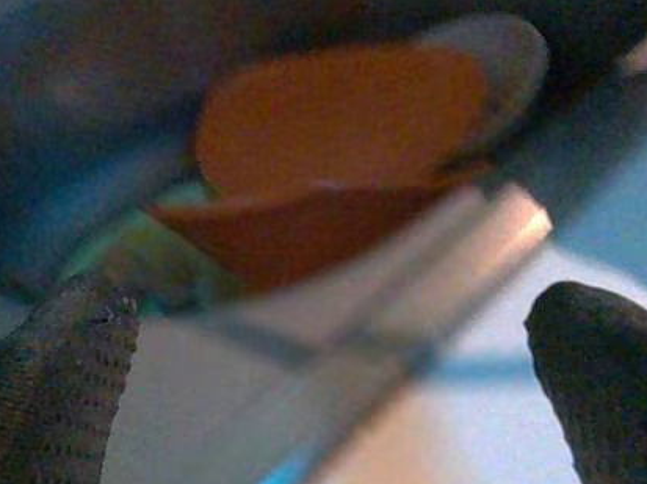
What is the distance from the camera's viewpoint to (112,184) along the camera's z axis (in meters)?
0.498

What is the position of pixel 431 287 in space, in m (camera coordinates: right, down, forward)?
(0.030, 0.013, 0.182)

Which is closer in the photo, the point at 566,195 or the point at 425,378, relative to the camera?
the point at 425,378

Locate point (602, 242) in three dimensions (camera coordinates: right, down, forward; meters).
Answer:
(0.082, 0.000, 0.193)

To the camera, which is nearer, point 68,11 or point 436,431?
point 436,431

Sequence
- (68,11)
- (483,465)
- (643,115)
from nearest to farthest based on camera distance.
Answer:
1. (483,465)
2. (643,115)
3. (68,11)

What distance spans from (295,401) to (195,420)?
0.084 feet

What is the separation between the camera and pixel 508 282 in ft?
0.607

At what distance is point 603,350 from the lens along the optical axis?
8.5 cm

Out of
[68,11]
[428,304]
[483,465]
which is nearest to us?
[483,465]

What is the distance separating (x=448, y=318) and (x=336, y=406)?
0.040 m

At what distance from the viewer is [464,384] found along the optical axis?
0.532ft

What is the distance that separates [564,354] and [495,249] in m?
0.099

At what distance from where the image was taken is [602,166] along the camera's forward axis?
0.216 metres

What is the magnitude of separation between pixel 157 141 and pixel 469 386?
1.367ft

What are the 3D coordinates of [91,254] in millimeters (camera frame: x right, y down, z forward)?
(-169, 10, 448)

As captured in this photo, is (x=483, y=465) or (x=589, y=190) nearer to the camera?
(x=483, y=465)

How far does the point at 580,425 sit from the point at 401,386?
76 millimetres

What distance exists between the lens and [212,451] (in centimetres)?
14.9

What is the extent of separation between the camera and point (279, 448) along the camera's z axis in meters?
0.148

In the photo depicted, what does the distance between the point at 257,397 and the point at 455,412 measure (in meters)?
0.049

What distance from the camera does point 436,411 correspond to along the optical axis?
0.157 m

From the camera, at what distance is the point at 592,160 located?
217mm
